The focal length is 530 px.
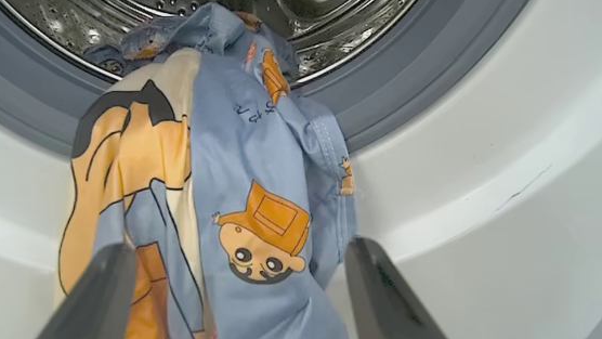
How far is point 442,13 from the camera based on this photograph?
0.277 metres

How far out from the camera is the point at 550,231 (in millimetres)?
339

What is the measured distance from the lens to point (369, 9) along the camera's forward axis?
599mm

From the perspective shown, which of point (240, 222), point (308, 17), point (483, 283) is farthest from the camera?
point (308, 17)

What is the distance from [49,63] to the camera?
323mm

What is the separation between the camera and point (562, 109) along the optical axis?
29.8 centimetres

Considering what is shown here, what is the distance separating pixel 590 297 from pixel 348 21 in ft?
1.208

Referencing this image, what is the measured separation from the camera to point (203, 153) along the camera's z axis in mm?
286

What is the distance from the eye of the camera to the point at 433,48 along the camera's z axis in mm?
275

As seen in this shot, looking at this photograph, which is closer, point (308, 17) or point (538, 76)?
point (538, 76)

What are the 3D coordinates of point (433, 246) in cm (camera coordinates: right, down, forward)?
(8.1, 4.8, 34.0)

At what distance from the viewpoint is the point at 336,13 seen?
626mm

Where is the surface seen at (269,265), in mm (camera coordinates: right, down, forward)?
(-18, 51, 280)

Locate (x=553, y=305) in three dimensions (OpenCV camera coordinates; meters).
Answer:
(0.177, 0.097, 0.393)

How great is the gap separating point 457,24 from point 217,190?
0.147 m

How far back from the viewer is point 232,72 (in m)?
0.337

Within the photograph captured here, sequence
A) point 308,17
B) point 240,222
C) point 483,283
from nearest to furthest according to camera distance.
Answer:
point 240,222 < point 483,283 < point 308,17

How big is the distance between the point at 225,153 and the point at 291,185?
40 mm

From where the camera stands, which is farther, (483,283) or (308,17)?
(308,17)

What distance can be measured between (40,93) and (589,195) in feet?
1.040

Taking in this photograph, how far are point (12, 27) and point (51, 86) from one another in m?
0.055

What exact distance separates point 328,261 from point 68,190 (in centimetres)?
16.0
